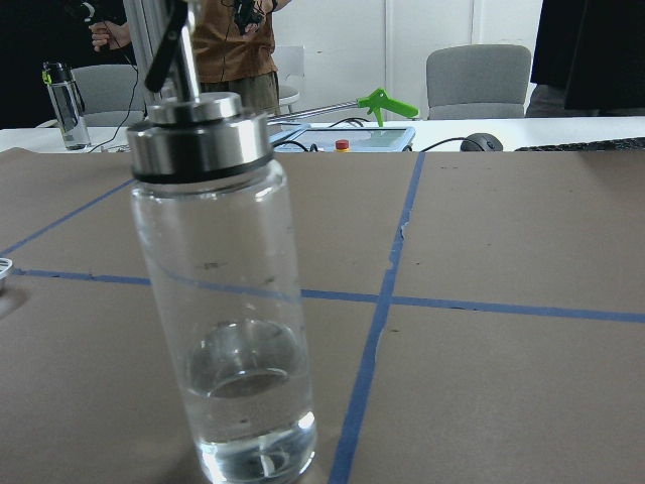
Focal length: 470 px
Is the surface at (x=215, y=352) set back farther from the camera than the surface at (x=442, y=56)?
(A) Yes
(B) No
B

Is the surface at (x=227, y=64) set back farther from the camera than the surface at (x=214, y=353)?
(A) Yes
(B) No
A

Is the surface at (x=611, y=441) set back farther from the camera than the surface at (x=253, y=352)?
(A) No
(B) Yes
B

